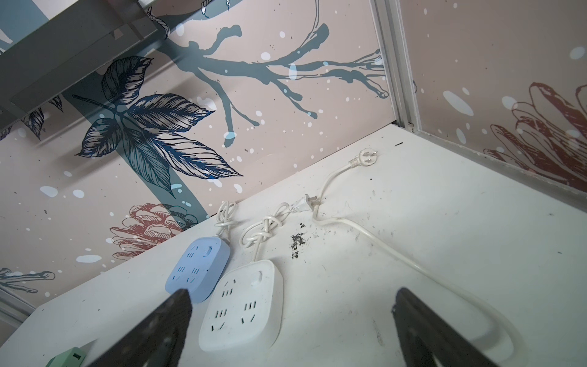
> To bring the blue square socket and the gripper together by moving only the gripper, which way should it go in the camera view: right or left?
left
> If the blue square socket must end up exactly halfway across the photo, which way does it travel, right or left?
right
